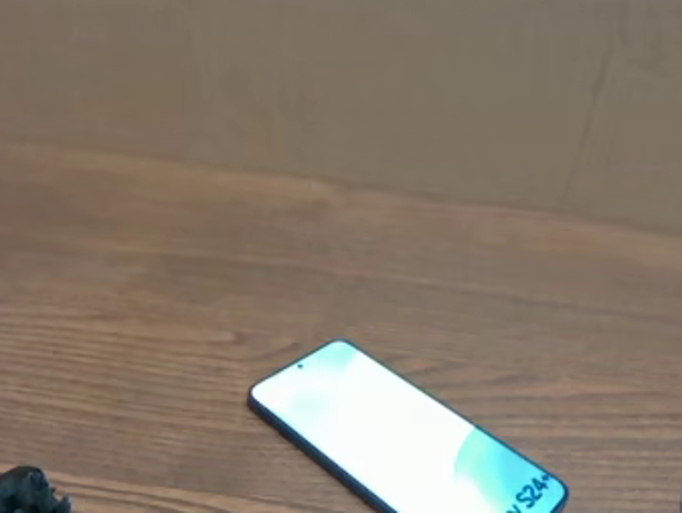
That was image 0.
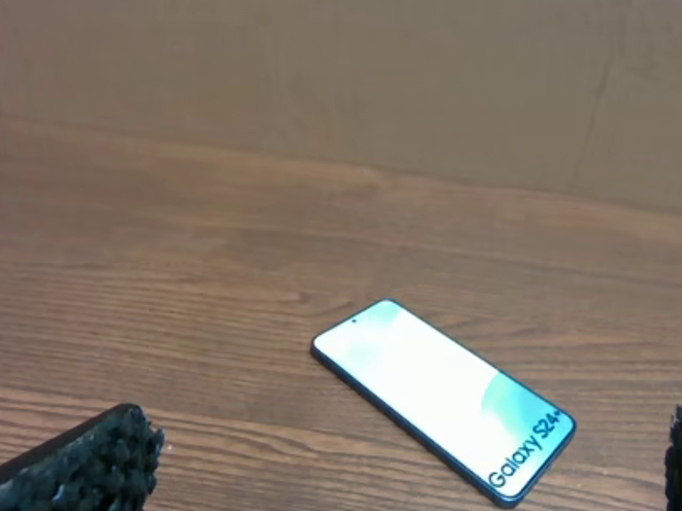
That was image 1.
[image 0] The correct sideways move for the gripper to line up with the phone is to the right.
